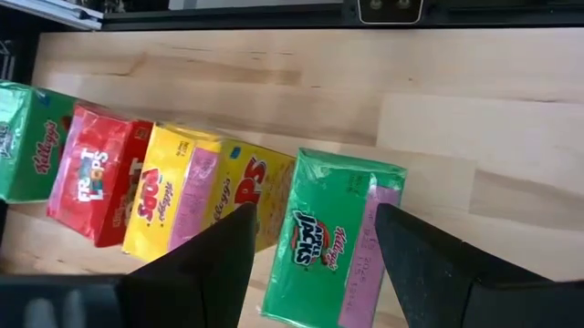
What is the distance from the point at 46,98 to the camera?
0.188m

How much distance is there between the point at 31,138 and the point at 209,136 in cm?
13.4

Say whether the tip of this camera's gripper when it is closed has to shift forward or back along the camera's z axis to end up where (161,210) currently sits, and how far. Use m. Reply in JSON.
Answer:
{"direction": "forward", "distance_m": 0.025}

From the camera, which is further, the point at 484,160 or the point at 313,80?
the point at 313,80

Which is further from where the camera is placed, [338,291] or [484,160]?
[484,160]

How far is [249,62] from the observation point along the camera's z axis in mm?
261

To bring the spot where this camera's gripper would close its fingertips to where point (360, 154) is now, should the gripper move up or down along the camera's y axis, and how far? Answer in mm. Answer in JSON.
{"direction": "up", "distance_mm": 28}

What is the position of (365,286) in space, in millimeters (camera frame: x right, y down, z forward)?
(27, 45, 109)

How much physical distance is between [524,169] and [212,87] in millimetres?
253

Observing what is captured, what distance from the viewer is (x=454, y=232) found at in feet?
0.679

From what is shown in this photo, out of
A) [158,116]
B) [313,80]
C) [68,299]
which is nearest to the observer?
[68,299]

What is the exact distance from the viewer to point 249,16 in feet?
0.856

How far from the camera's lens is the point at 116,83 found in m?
0.307

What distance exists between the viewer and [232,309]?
0.077 metres

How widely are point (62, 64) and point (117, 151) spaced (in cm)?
27.4

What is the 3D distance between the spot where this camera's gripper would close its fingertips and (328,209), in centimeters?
0.6

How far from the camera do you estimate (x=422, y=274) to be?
75mm

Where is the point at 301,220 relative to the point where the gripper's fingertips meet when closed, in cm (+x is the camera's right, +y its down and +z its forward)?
(-0.7, 0.2, 0.5)

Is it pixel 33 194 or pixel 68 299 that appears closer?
pixel 68 299

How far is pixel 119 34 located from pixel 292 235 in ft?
1.038

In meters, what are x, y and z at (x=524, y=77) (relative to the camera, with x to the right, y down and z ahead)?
(0.157, -0.061, 0.200)

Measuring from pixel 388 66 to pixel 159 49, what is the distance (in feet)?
0.722

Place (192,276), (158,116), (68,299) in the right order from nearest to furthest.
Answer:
(68,299) → (192,276) → (158,116)

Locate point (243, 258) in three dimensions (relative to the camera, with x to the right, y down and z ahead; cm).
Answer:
(-1.5, 2.6, 8.5)

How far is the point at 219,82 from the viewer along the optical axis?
10.59 inches

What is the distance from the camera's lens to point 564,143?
191 millimetres
